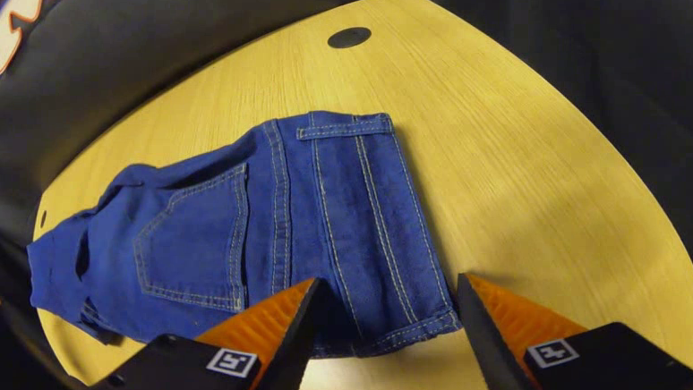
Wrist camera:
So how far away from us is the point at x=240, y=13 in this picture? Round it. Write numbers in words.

Twenty-eight centimetres.

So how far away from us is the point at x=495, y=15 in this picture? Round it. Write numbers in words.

Thirty-six centimetres.

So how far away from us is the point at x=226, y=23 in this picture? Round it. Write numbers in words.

Twenty-nine centimetres.

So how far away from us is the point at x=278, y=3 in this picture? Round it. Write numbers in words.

Twenty-eight centimetres.

